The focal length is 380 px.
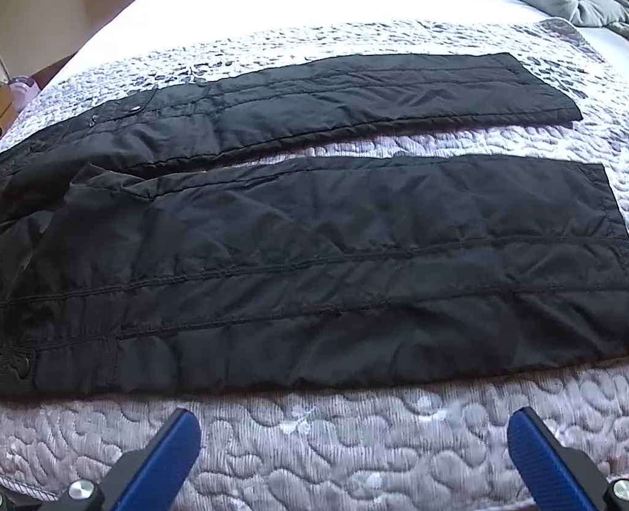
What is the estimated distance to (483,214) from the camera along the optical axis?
0.277m

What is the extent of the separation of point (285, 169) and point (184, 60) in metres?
0.460

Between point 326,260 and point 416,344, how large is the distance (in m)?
0.088

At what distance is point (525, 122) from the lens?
0.367 metres

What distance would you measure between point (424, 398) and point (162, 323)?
19.0cm

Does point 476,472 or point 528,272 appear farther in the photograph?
point 528,272

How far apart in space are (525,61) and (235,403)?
66.3 centimetres

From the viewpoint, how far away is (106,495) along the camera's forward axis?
0.067 metres

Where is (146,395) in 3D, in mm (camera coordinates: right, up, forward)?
(-120, -93, 230)

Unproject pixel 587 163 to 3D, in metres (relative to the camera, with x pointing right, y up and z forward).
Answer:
(0.281, 0.109, 0.311)

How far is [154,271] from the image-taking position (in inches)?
10.97

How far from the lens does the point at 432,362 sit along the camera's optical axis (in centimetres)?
22.5

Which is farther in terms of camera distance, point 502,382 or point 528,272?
point 528,272

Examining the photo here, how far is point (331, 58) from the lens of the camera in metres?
0.475

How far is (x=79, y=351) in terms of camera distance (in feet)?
0.805

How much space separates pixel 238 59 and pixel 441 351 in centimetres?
56.5

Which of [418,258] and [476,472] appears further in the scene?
[418,258]

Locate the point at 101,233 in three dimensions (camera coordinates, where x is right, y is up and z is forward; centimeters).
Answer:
(-19.5, 2.6, 30.4)

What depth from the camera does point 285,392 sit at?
22.9cm

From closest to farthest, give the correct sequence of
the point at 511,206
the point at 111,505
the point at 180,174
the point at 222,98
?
1. the point at 111,505
2. the point at 511,206
3. the point at 180,174
4. the point at 222,98

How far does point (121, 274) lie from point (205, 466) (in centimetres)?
16.6

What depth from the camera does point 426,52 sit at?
1.775 ft

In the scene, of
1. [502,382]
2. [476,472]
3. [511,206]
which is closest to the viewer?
[476,472]
